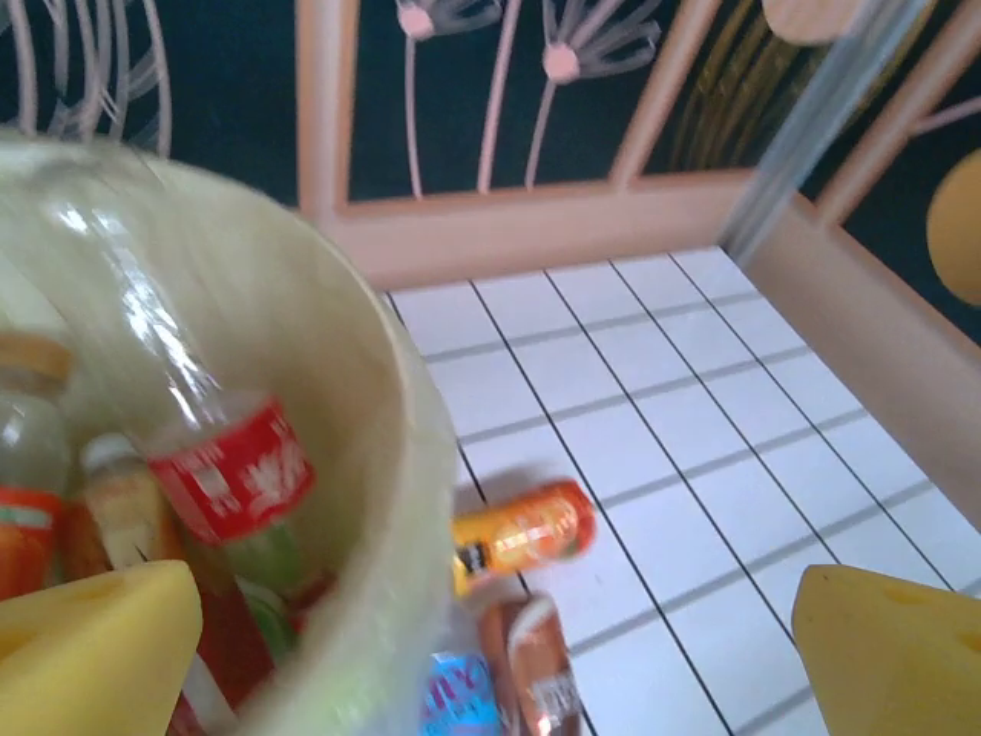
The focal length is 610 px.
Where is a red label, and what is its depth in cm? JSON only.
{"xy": [242, 479], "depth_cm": 25.6}
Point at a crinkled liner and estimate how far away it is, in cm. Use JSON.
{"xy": [270, 290], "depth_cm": 26.8}
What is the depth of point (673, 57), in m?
0.60
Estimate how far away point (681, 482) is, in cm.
58.7
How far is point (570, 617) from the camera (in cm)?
47.9
